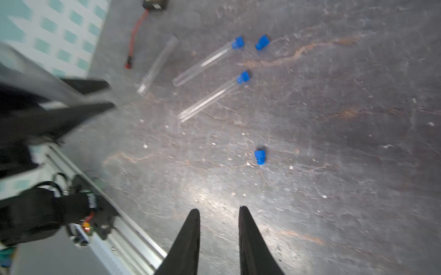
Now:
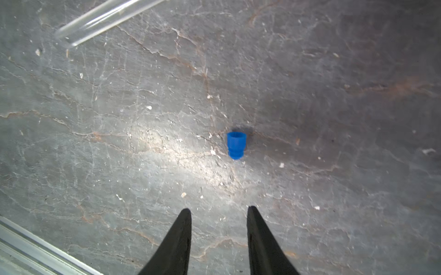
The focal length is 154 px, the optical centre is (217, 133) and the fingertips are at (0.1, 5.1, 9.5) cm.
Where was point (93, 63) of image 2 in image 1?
[189, 127]
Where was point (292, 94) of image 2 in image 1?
[286, 126]
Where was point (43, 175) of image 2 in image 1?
[157, 188]
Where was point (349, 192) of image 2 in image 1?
[343, 182]
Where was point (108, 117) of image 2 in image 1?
[194, 151]
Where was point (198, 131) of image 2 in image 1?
[239, 153]
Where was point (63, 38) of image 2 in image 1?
[178, 119]
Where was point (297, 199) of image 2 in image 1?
[308, 191]
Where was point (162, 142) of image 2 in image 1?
[220, 161]
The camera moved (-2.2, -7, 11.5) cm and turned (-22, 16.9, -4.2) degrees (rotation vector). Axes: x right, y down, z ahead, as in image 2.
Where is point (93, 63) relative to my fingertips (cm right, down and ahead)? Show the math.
Same point in image 1: (189, 127)
Lens distortion: small
With the camera's turn undone = (189, 127) rotated by (22, -16.9, 4.2) degrees = (134, 54)
Shift in x = 134 - 93 = 41 px
Pixels from centre = 134 - 217 = -83 px
Depth = (focal length * move right - pixels from centre * move ahead) / shift = (154 * (-2.2) - (-83) * 11.5) / 41 = (-338.8 - (-954.5)) / 41 = 615.7 / 41 = 15.0 cm
Right of the camera ≈ -12.0 cm
Down from the camera ≈ -6.3 cm
Offset = (right, down, depth) - fingertips = (-12.0, -6.3, 15.0) - (0.1, 5.1, 9.5) = (-12.1, -11.4, 5.5) cm
Would the fingertips close on that exact spot? no
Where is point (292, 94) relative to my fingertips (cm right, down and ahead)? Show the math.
Same point in image 1: (286, 126)
Lens distortion: small
With the camera's turn undone = (286, 126) rotated by (22, -16.9, 4.2) degrees = (242, 69)
Shift in x = 242 - 292 = -50 px
Pixels from centre = 242 - 217 = 25 px
Depth = (focal length * move right - pixels from centre * move ahead) / shift = (154 * (-2.2) - 25 * 11.5) / (-50) = (-338.8 - 287.5) / (-50) = -626.3 / (-50) = 12.5 cm
Right of the camera ≈ 6.1 cm
Down from the camera ≈ -2.9 cm
Offset = (right, down, depth) - fingertips = (6.1, -2.9, 12.5) - (0.1, 5.1, 9.5) = (6.0, -8.0, 3.0) cm
Would the fingertips close on that exact spot? no
